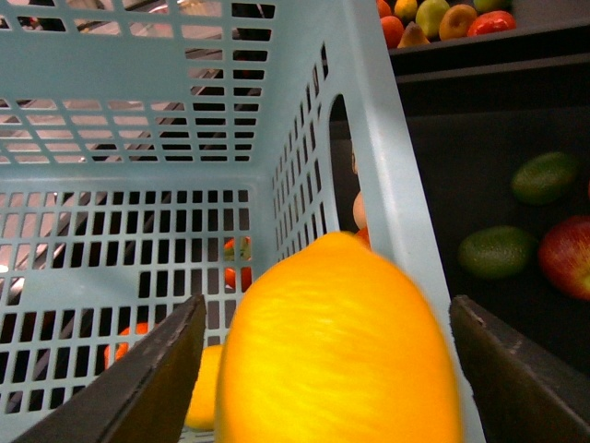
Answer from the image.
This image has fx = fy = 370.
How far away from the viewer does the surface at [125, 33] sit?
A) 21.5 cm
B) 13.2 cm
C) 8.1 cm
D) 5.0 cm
A) 21.5 cm
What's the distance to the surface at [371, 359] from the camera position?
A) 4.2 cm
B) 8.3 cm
B) 8.3 cm
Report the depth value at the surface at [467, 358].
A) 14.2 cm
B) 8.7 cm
B) 8.7 cm
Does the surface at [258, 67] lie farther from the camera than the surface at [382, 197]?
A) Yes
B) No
A) Yes
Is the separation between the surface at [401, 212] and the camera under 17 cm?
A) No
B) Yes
B) Yes
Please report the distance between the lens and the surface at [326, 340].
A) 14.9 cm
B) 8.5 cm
B) 8.5 cm
